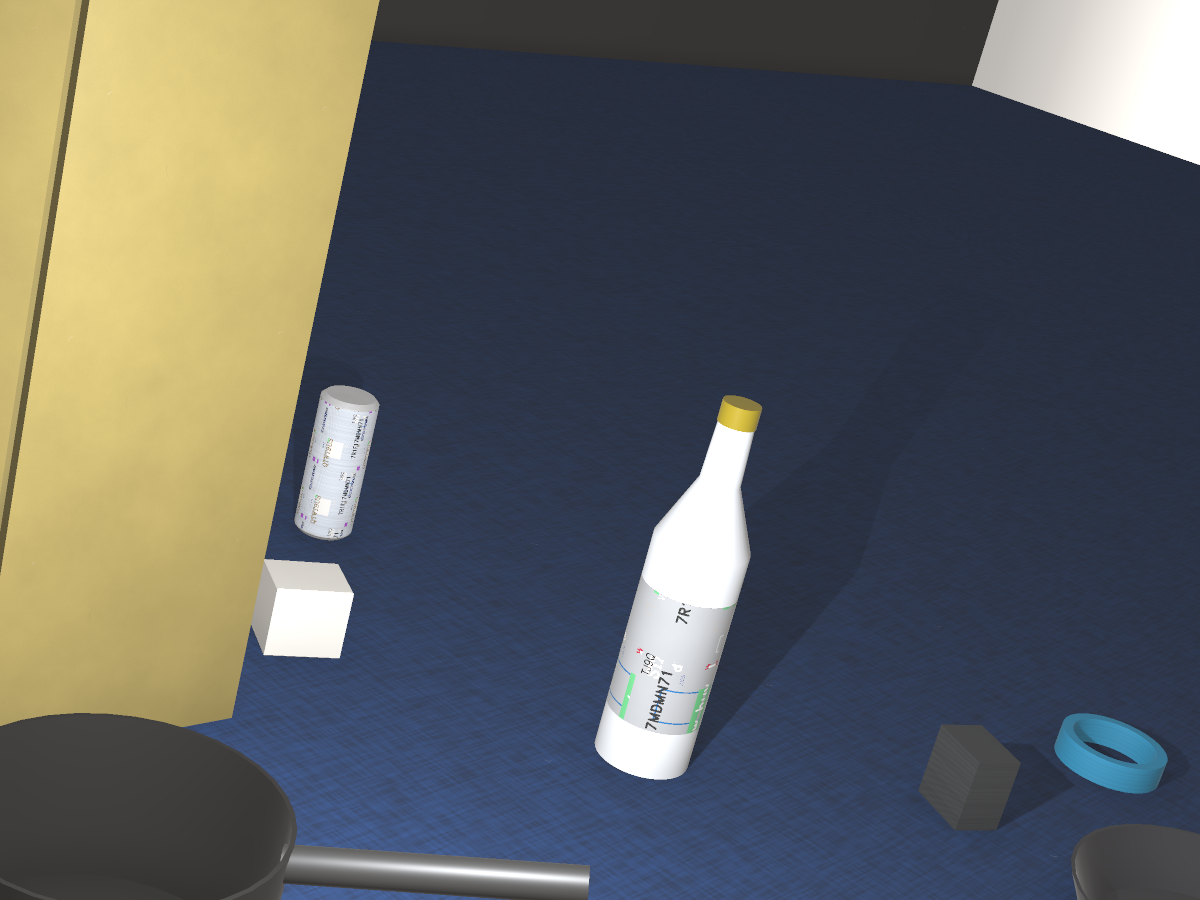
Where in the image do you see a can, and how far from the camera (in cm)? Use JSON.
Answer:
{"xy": [336, 462], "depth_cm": 172.1}

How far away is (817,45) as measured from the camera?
218.67 inches

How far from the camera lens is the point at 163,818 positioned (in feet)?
3.88

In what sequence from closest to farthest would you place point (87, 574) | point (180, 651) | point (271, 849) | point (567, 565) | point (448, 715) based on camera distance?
point (271, 849) < point (87, 574) < point (180, 651) < point (448, 715) < point (567, 565)

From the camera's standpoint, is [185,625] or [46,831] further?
[185,625]

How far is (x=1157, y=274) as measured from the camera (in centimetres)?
398.7

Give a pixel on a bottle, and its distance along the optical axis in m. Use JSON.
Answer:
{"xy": [682, 611], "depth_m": 1.441}

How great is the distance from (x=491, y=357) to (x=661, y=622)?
0.97m

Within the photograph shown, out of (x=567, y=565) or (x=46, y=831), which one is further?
(x=567, y=565)

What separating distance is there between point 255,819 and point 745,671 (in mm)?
655

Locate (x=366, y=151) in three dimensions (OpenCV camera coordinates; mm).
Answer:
(-393, -503, 3248)

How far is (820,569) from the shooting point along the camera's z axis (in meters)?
1.99

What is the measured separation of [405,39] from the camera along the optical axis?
14.255 ft

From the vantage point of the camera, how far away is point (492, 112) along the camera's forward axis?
384.3 cm

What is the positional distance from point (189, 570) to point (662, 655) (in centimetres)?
35.9

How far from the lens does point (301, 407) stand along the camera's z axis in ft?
6.73

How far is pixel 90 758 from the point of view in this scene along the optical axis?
1.17 meters

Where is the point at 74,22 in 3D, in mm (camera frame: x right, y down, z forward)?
(-301, -245, 1106)

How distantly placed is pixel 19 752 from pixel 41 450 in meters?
0.19
